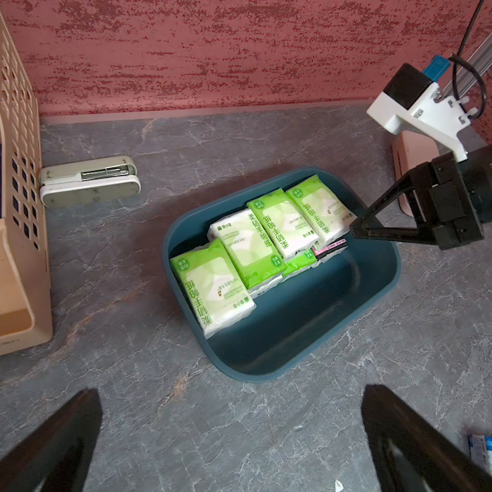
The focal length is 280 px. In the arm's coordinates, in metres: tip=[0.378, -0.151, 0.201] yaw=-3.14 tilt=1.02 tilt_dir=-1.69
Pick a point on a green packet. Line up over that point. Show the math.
Green packet: at (220, 299)
Going straight down, the gripper lands at: (190, 413)
Gap right in the image ≈ 0.015 m
Gap up in the image ≈ 0.081 m
Image right, in the arm's axes = (cos(yaw), sin(yaw)) = (cos(-3.14), sin(-3.14)) = (-1.000, -0.002)
Image up, in the arm's axes = (-sin(yaw), cos(yaw)) = (0.002, -1.000)
Move = gap right × image right + gap up × image up = 0.015 × (-1.000, -0.002) + 0.081 × (0.002, -1.000) = (-0.015, -0.081) m
New position = tip + move = (0.378, -0.151) + (-0.015, -0.081) = (0.363, -0.232) m
Length of the move = √((-0.015)² + (-0.081)²) = 0.082 m
Lined up to begin with (within 0.02 m)? 0.082 ≥ 0.02, so no
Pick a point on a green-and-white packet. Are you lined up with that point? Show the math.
Green-and-white packet: at (294, 236)
Going straight down, the gripper lands at: (190, 413)
Gap right in the image ≈ 0.093 m
Gap up in the image ≈ 0.154 m
Image right, in the arm's axes = (cos(yaw), sin(yaw)) = (cos(-3.14), sin(-3.14)) = (-1.000, -0.002)
Image up, in the arm's axes = (-sin(yaw), cos(yaw)) = (0.002, -1.000)
Move = gap right × image right + gap up × image up = 0.093 × (-1.000, -0.002) + 0.154 × (0.002, -1.000) = (-0.093, -0.154) m
New position = tip + move = (0.378, -0.151) + (-0.093, -0.154) = (0.285, -0.305) m
Length of the move = √((-0.093)² + (-0.154)²) = 0.180 m
Lined up (within 0.02 m)? 0.180 ≥ 0.02, so no
